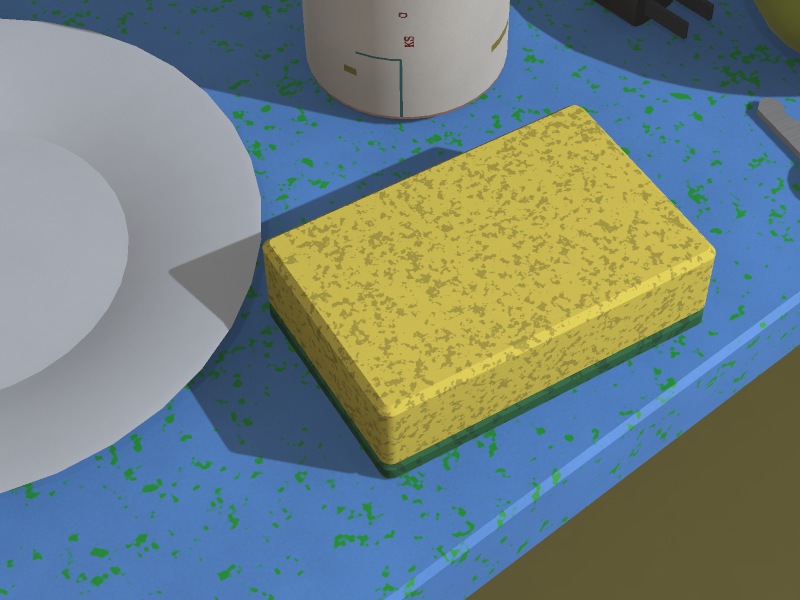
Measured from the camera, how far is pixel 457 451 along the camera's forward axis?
0.453 meters

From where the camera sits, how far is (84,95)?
20.70 inches

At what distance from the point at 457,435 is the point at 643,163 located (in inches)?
4.78

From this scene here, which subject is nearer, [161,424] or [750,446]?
[161,424]

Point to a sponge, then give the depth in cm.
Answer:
(485, 286), 44.8 cm

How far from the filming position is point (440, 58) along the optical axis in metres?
0.509

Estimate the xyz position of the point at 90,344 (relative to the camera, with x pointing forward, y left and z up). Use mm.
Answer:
(470, 87, -13)

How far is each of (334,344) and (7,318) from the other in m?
0.104

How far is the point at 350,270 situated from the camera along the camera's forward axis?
1.482 feet

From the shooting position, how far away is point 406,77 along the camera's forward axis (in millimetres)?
513

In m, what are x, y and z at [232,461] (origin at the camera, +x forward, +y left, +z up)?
(0.452, 0.045, -0.044)

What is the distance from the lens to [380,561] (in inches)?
17.01

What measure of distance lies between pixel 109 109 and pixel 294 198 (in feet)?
0.216

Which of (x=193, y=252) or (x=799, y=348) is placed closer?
(x=193, y=252)

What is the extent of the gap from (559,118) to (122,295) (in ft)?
0.450

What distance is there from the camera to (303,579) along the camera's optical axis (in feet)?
1.408

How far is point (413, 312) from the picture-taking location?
1.451ft
